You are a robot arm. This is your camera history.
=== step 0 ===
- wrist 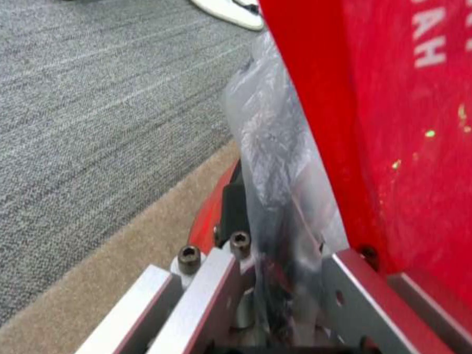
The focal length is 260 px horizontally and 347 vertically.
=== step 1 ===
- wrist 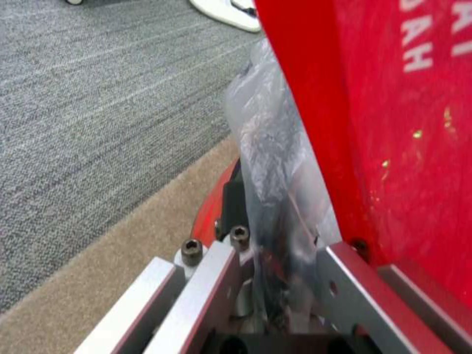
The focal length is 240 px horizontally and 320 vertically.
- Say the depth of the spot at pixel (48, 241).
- roughly 13.1 inches
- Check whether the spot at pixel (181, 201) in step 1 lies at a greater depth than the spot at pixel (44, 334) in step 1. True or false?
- true
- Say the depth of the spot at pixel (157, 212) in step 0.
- roughly 16.4 inches
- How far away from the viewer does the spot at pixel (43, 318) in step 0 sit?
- roughly 11.9 inches
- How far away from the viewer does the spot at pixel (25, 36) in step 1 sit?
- roughly 18.8 inches
